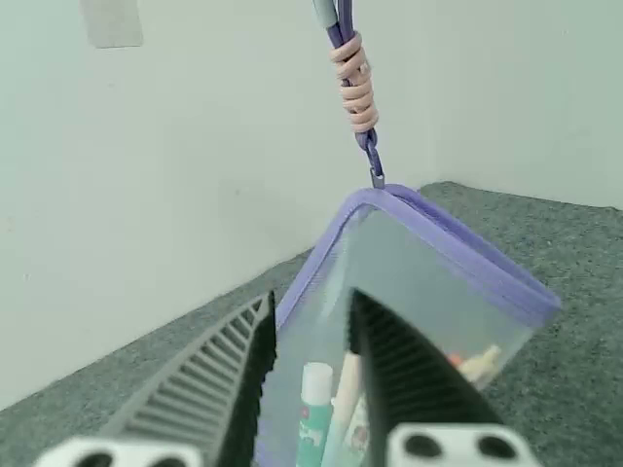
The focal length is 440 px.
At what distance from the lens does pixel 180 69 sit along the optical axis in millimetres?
527

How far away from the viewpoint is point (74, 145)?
474mm

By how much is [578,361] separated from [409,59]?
0.559 m

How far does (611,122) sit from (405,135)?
0.308 meters

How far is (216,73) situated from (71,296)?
31.8 cm

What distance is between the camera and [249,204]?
62.2 cm

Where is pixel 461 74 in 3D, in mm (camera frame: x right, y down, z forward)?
(258, -271, 749)

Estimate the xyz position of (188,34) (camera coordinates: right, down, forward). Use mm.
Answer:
(-145, -238, 525)

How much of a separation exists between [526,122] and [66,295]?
69.5 centimetres

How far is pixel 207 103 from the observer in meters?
0.556

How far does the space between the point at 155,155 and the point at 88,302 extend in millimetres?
189

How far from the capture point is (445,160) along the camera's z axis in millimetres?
842

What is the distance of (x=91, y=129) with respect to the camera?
0.481 metres

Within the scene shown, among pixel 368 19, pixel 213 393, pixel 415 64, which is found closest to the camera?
pixel 213 393

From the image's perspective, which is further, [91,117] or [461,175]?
[461,175]

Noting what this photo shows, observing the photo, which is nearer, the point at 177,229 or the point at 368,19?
the point at 177,229

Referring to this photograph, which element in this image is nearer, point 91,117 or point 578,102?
point 91,117

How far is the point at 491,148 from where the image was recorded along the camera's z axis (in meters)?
0.762

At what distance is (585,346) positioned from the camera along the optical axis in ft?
1.335

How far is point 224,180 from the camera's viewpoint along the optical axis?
1.935 feet

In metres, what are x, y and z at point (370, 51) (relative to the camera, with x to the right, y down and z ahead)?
(0.097, -0.294, 0.708)

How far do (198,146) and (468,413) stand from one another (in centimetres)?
52.7

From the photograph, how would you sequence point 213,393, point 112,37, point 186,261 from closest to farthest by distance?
point 213,393
point 112,37
point 186,261
